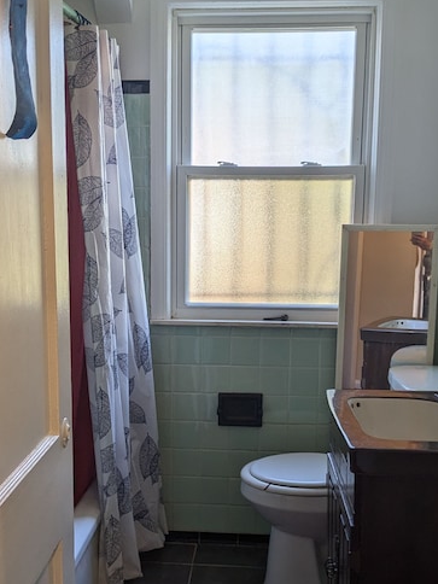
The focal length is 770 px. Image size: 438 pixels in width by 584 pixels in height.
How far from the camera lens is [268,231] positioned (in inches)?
125

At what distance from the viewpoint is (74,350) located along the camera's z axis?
2572 millimetres

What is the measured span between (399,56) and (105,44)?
112 cm

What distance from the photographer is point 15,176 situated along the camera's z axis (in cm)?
111

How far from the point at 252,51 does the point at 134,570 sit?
2.06 m

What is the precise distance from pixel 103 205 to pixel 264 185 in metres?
0.82

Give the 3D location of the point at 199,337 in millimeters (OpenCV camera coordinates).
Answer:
(-79, 185, 3110)

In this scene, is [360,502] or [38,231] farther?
[360,502]

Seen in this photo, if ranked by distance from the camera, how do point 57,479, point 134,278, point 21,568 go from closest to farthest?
point 21,568
point 57,479
point 134,278

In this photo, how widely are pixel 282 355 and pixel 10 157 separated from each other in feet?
7.01

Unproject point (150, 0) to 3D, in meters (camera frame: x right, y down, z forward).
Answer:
(-0.27, -1.11, 3.02)

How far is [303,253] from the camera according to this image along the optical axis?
3.16 m

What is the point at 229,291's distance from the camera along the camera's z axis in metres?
3.20

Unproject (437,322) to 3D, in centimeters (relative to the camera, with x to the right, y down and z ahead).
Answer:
(84, 12, 300)

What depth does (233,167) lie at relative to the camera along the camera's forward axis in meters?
3.14

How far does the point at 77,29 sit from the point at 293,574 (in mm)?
1999

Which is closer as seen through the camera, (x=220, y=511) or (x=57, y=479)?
(x=57, y=479)

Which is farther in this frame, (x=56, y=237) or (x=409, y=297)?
(x=409, y=297)

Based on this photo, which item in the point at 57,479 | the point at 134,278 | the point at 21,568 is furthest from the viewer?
the point at 134,278

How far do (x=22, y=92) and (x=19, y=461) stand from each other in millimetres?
528

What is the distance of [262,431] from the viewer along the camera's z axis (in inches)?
123

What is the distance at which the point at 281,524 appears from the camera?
262cm

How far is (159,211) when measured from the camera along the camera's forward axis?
10.2 ft
